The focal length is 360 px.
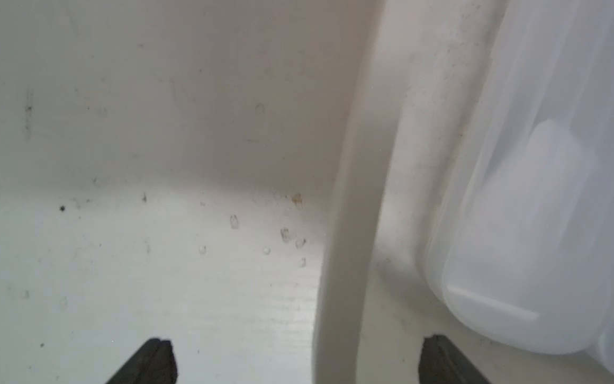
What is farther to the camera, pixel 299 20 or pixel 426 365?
pixel 299 20

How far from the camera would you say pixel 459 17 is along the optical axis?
0.135m

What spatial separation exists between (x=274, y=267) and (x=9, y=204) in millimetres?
107

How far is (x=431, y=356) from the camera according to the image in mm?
95

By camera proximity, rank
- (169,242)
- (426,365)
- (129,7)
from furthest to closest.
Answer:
1. (169,242)
2. (129,7)
3. (426,365)

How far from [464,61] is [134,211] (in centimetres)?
14.4

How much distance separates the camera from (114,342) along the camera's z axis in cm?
15.5

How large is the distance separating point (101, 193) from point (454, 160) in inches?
5.66

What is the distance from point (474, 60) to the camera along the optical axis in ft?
0.457

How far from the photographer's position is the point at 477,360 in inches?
6.58

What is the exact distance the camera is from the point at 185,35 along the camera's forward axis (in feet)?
0.425

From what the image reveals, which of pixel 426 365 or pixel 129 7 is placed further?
pixel 129 7

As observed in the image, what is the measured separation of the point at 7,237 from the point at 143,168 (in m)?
0.059

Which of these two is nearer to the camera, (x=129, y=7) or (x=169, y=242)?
(x=129, y=7)

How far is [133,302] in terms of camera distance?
15.2 centimetres

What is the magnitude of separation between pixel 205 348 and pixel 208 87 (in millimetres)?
103

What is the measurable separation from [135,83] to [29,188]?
57mm

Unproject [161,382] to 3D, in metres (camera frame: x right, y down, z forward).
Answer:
(-0.036, 0.044, 0.093)

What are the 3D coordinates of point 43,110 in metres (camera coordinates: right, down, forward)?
(-0.100, -0.029, 0.131)

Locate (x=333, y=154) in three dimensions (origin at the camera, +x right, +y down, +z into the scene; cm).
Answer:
(1.1, -1.5, 14.5)

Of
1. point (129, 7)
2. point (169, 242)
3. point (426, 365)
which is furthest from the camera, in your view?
point (169, 242)

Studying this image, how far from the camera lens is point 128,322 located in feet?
0.504

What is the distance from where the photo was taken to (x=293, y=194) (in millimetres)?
148
